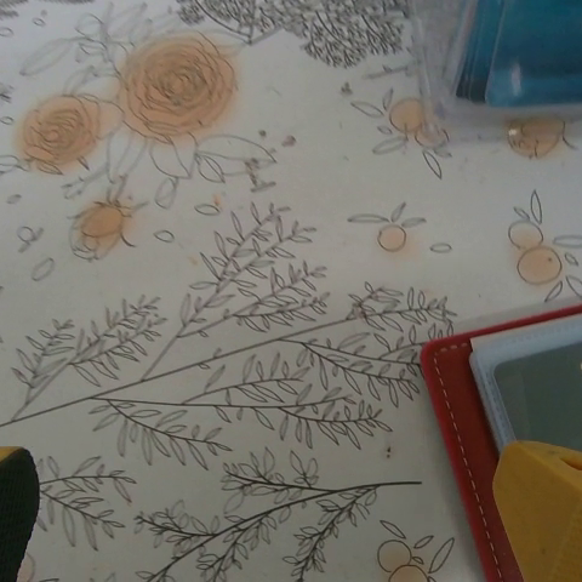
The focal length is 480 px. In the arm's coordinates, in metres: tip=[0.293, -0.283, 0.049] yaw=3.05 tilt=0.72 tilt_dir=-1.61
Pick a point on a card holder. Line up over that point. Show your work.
Card holder: pixel (473, 455)
Where the gripper would land: (271, 456)
Offset right in the image ≈ 0.052 m
Offset up in the image ≈ 0.000 m
Image right, in the arm's axes = (cos(yaw), sin(yaw)) = (cos(3.05), sin(3.05)) = (-0.996, 0.091)
Image up, in the arm's axes = (-sin(yaw), cos(yaw)) = (-0.091, -0.996)
Move = offset right * image right + offset up * image up = 0.052 * (-0.996, 0.091) + 0.000 * (-0.091, -0.996) = (-0.052, 0.005) m
New position = tip + move = (0.293, -0.283) + (-0.052, 0.005) = (0.241, -0.278) m
Distance to move = sqrt((-0.052)^2 + 0.005^2) = 0.052 m
Lined up before moving (within 0.02 m)? 0.052 >= 0.02, so no
